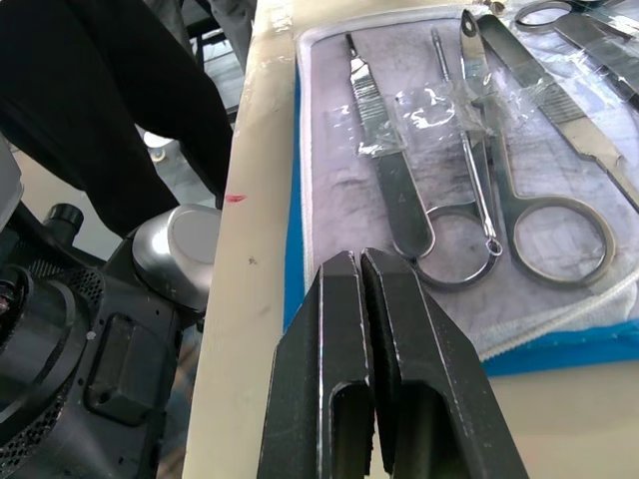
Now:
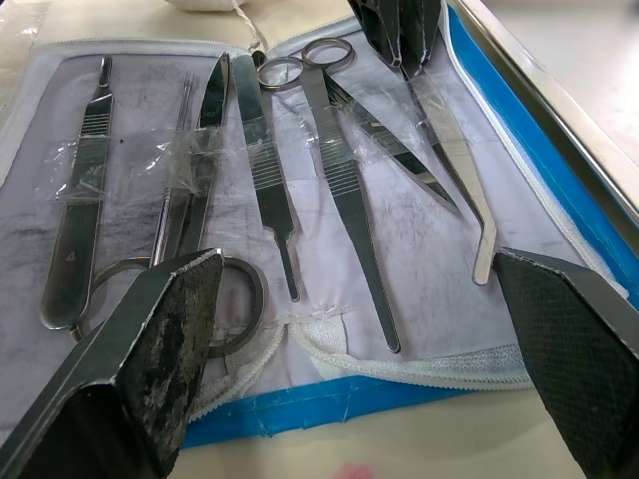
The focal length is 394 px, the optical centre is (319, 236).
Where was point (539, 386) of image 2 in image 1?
out of view
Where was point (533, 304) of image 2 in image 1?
out of view
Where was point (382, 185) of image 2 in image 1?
out of view
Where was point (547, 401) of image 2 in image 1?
out of view
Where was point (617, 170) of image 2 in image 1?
out of view
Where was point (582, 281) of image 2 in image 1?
out of view
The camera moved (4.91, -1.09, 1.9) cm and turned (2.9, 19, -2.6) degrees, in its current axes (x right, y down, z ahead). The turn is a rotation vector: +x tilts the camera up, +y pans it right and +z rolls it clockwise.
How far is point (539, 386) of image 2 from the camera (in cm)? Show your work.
In image 1: out of view, so can't triangulate
Depth by eye ~ 7.9 cm
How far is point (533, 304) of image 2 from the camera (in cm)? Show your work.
In image 1: out of view, so can't triangulate
Depth by eye ~ 8.2 cm
